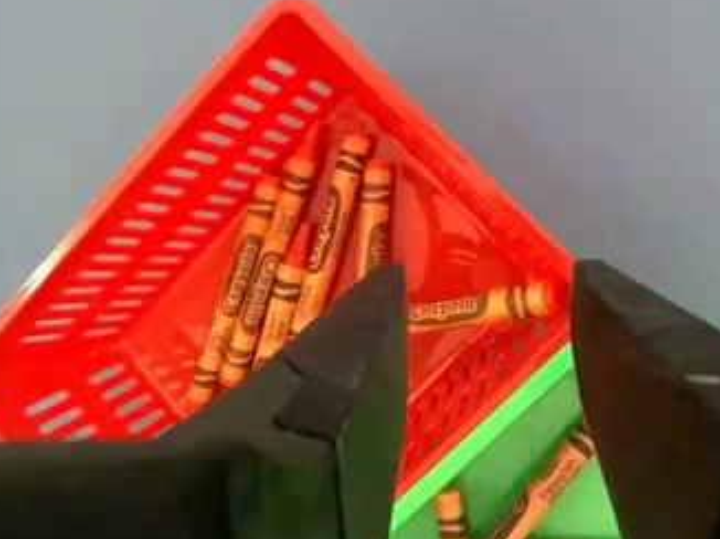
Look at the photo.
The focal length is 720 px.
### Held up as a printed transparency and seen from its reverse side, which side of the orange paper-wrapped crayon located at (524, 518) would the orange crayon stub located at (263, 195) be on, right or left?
right

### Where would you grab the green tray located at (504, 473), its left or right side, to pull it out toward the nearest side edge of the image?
right

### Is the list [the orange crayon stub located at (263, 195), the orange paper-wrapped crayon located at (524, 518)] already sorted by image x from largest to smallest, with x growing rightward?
no

